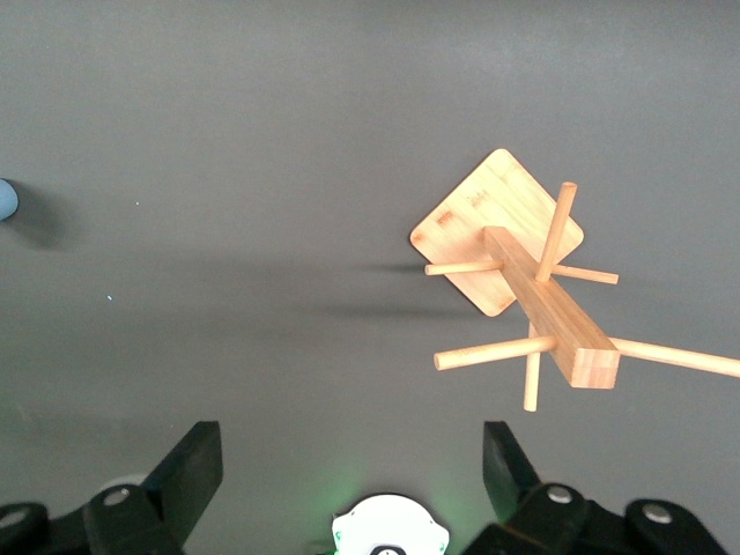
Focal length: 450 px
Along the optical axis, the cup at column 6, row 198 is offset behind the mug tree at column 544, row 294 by 10.3 inches.
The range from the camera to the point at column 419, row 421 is 26.1 inches.
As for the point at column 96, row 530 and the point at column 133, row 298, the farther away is the point at column 133, row 298.
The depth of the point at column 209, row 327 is 25.4 inches.
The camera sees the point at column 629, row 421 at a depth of 25.0 inches.
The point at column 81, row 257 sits 24.8 inches from the camera.
